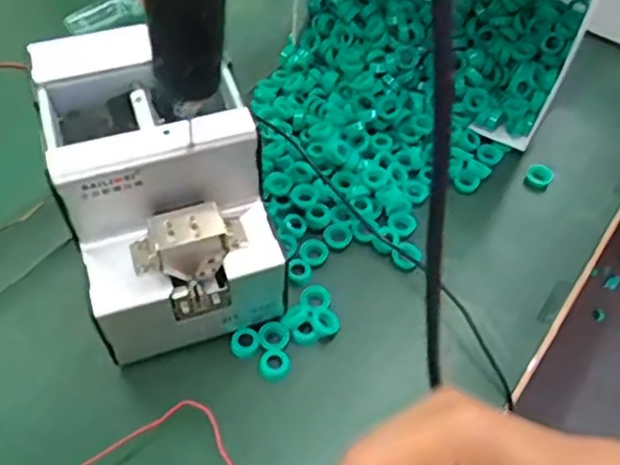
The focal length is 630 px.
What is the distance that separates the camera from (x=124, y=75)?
396 mm

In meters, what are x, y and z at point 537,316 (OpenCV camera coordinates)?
(0.172, 0.063, 0.472)

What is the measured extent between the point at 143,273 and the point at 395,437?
211mm

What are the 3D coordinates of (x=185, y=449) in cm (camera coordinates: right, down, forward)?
(-8.2, 14.2, 41.1)

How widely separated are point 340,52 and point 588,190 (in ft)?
0.857

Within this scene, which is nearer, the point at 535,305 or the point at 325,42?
the point at 535,305

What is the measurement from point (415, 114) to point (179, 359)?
30.4cm

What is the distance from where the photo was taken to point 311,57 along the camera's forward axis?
2.014 ft

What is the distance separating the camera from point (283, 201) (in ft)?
1.743

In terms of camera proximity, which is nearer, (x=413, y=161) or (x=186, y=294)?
(x=186, y=294)

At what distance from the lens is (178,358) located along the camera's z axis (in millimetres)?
452

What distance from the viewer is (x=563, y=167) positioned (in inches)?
22.09

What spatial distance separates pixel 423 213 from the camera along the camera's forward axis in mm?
534

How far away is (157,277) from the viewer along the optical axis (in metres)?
0.394

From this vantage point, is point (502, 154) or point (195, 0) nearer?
point (195, 0)

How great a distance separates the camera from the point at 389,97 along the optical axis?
0.579 meters

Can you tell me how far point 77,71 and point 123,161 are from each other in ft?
0.260

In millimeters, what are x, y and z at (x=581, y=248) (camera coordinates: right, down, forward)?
(218, 13, 503)

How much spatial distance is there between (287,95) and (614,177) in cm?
31.0

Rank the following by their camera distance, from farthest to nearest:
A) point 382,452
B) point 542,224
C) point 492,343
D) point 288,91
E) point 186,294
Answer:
point 288,91 > point 542,224 > point 492,343 > point 186,294 > point 382,452

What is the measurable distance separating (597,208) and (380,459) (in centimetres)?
38.0

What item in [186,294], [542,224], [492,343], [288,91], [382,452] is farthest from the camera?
[288,91]

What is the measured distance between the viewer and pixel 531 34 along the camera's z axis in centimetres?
56.9
